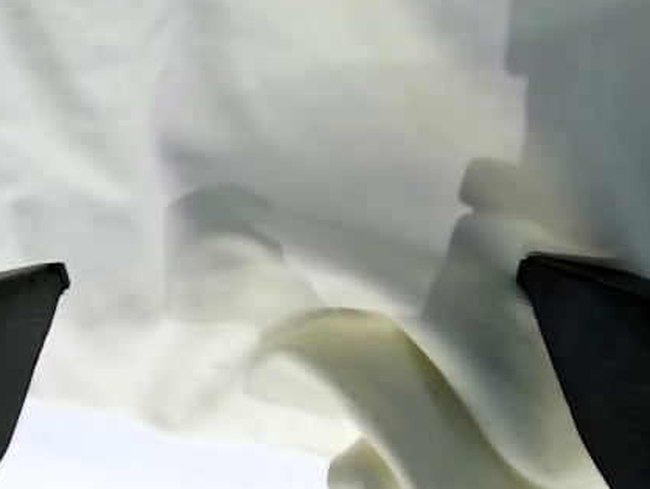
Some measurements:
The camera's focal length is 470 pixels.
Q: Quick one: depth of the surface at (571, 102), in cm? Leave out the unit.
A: 8.8
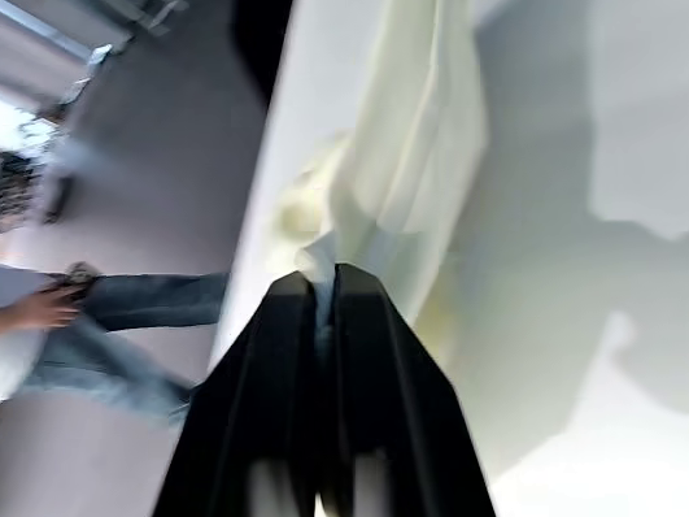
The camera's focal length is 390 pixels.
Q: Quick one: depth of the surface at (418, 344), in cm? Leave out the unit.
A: 6.6
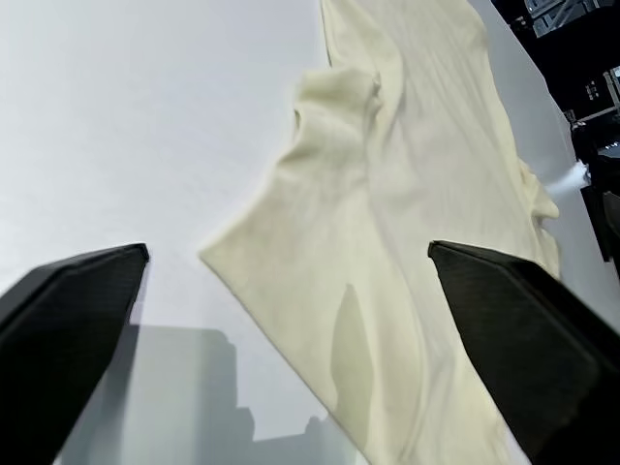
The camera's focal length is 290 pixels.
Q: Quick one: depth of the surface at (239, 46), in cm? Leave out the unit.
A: 14.8
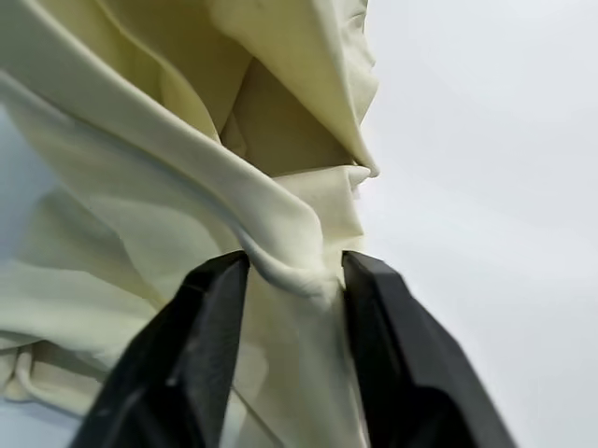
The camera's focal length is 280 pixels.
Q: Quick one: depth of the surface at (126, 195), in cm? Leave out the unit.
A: 9.8
